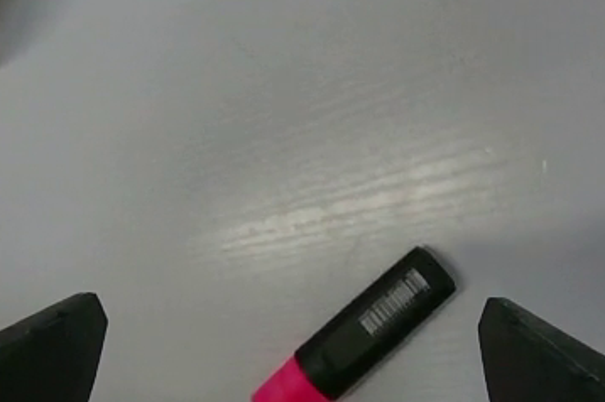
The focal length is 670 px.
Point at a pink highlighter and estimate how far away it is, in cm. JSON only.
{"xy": [342, 353], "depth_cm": 27.9}
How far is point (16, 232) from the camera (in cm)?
37.8
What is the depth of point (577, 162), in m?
0.247
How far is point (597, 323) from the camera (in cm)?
24.8
